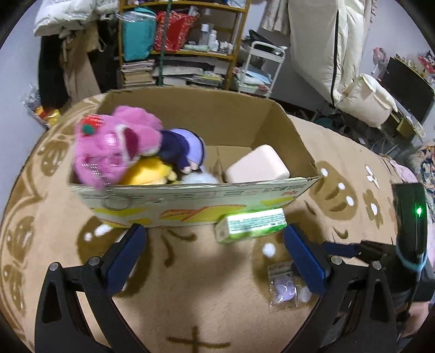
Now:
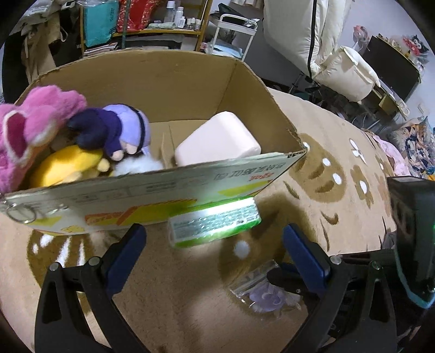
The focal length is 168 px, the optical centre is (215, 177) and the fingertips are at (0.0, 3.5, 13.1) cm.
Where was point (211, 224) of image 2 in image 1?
[254, 223]
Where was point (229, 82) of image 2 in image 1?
[266, 119]
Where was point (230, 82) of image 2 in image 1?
[267, 119]
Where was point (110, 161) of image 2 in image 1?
[178, 174]
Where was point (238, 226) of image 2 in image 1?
[271, 227]
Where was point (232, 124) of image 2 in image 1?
[270, 155]
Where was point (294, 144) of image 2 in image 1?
[312, 172]
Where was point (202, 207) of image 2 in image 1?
[247, 212]
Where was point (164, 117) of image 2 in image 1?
[213, 142]
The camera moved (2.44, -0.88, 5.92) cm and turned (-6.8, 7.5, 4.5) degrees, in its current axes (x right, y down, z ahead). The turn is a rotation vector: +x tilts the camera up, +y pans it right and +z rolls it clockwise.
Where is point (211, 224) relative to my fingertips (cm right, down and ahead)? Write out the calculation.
Match in image 1: (254, 223)
Lens distortion: too large to triangulate
Depth ≈ 12.4 cm
Right of the camera = (x - centre x) × depth / focal length = (211 - 215) × 12.4 / 168 = -0.3 cm
Down from the camera = (y - centre y) × depth / focal length = (224 - 177) × 12.4 / 168 = 3.5 cm
From the fingertips = (right, down, depth) - fingertips = (-0.3, 3.5, 12.4) - (0.0, 3.5, 13.1) = (-0.3, 0.0, -0.7) cm
Would closing now pinch that exact spot? yes
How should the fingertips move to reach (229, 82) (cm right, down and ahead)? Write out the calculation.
Match in image 1: (266, 119)
Lens distortion: too large to triangulate
Depth ≈ 18.9 cm
Right of the camera ≈ 1.9 cm
Down from the camera ≈ -12.0 cm
From the fingertips = (right, down, depth) - fingertips = (1.9, -12.0, 18.9) - (0.0, 3.5, 13.1) = (1.9, -15.5, 5.8) cm
Would closing now pinch that exact spot? no
